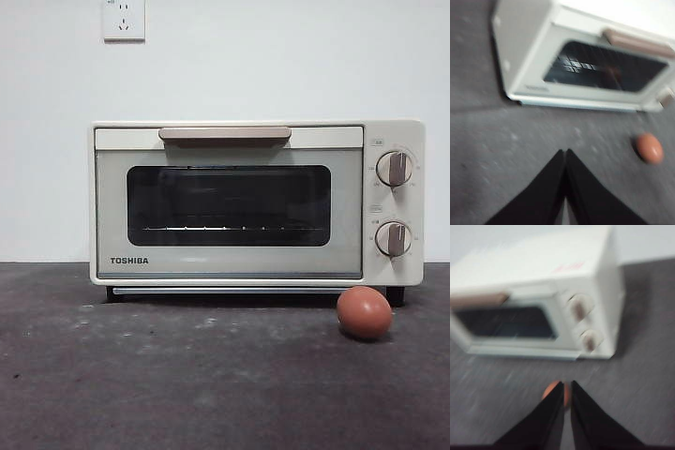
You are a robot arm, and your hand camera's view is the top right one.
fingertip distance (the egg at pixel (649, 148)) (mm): 394
